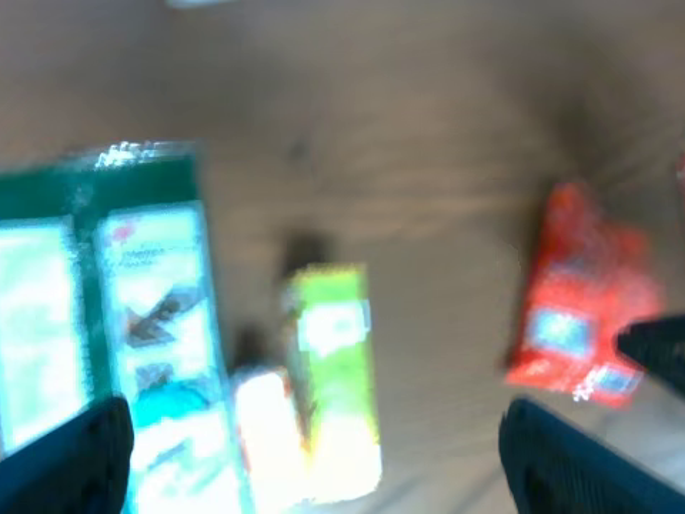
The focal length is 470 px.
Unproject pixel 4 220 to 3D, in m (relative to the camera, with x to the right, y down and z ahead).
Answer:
(-0.209, -0.023, 0.271)

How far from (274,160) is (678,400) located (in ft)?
1.354

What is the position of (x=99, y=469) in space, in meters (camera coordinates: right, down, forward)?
(-0.043, 0.037, 0.079)

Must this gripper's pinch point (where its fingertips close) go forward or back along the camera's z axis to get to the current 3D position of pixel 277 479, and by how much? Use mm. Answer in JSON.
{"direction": "forward", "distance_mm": 168}

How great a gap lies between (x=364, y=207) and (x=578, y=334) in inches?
7.63

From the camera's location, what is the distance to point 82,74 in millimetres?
301

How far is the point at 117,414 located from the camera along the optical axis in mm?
86

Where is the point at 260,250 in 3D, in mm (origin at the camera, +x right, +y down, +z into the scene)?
(-59, -5, 326)

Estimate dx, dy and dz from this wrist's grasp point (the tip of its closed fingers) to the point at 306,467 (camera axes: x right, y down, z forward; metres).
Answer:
(-0.015, 0.089, 0.174)

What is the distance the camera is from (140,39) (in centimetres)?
31.7

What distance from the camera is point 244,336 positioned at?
12.41 inches

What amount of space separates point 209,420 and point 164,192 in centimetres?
15.2

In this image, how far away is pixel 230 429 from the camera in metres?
0.294

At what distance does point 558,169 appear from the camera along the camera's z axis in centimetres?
42.1

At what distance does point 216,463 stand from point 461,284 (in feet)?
0.731

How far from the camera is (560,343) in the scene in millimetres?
367

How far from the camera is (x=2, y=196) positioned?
27.4cm

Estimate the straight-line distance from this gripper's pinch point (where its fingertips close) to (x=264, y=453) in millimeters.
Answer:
189

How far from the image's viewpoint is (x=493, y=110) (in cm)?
40.6

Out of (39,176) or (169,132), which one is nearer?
(39,176)

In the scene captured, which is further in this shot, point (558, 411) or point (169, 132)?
point (558, 411)

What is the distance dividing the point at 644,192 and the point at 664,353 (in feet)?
0.762

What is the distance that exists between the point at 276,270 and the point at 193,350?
0.258 ft

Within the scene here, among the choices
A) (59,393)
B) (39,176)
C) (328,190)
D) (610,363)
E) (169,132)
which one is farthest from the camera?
(610,363)

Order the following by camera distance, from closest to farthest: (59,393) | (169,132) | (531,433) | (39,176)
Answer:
1. (531,433)
2. (59,393)
3. (39,176)
4. (169,132)

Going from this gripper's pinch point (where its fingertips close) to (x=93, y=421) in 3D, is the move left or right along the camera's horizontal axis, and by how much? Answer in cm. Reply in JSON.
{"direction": "left", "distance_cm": 3.6}

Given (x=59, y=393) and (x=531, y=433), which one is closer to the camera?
(x=531, y=433)
